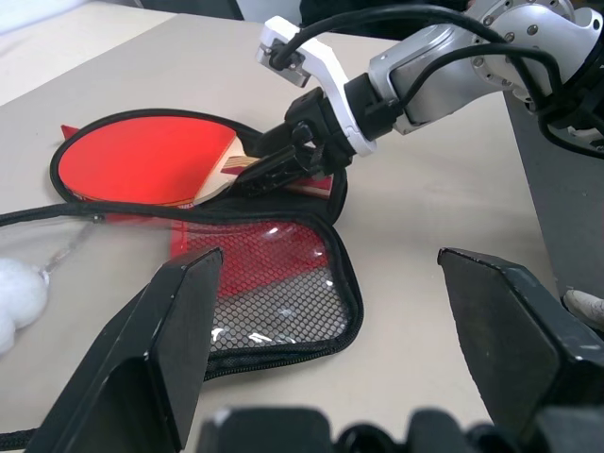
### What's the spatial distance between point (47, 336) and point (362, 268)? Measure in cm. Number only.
21.0

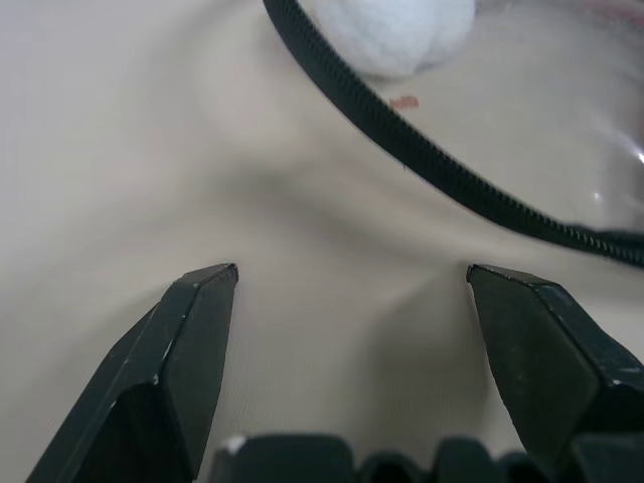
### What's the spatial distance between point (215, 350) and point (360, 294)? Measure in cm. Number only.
4.1

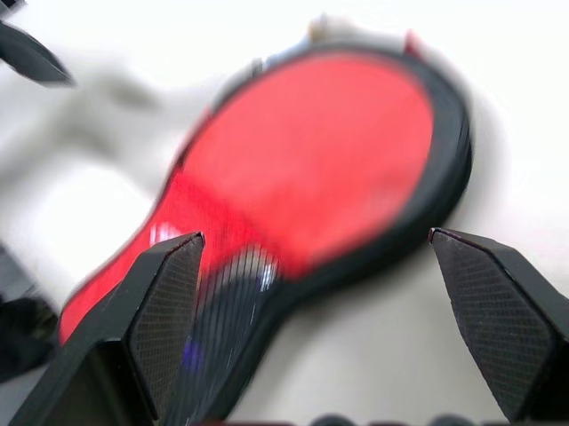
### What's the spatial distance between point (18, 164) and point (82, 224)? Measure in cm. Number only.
12.4

